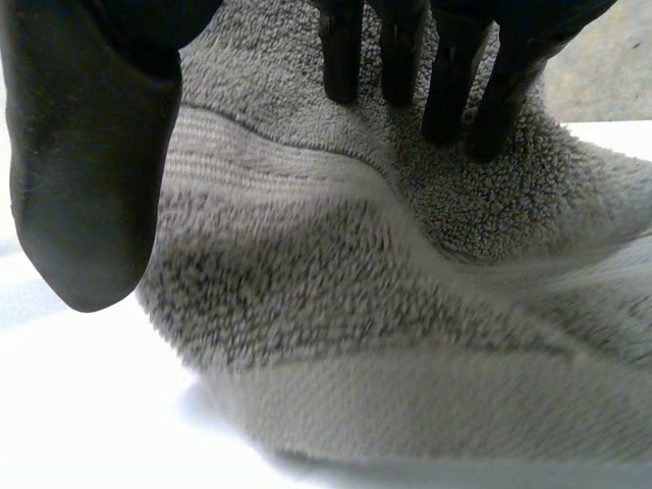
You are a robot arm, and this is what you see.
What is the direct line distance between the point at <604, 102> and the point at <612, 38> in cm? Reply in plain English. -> Around 8.6 centimeters, point to point.
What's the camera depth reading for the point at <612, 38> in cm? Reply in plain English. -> Somewhere near 56.5 centimeters.
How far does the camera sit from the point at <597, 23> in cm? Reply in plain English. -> 57.4 centimeters.
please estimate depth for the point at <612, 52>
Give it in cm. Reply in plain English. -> 56.9 centimeters from the camera.
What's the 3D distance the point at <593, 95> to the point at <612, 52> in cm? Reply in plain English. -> About 5.9 centimeters.
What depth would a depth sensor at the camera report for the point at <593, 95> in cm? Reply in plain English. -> About 60.3 centimeters.
